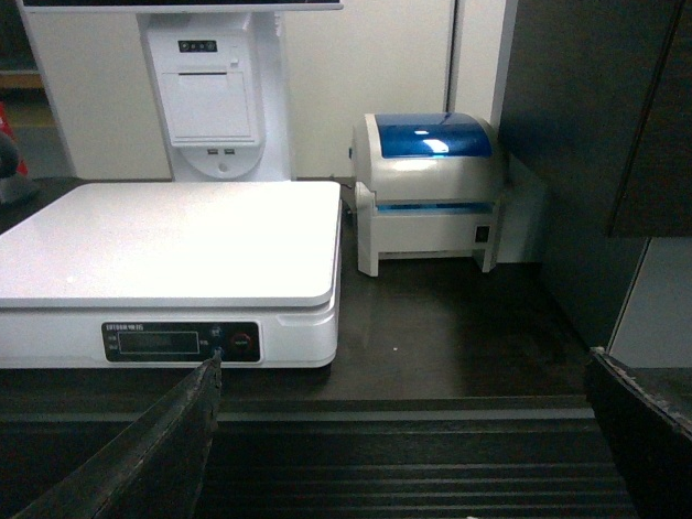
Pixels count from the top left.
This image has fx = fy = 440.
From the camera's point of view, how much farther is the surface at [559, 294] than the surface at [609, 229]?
Something like 21.2 centimeters.

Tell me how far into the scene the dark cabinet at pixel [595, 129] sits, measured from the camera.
29.1 centimeters or so.

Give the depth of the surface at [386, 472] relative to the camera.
It's roughly 41.2 centimeters from the lens.

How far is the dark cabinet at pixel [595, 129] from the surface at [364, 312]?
Around 28.5 centimeters, point to point.

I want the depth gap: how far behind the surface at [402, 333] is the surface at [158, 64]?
Roughly 11.3 centimeters farther from the camera.

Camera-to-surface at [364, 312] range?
I'd say 48.8 centimeters.

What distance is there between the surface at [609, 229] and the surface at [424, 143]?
26.1 centimeters or so.

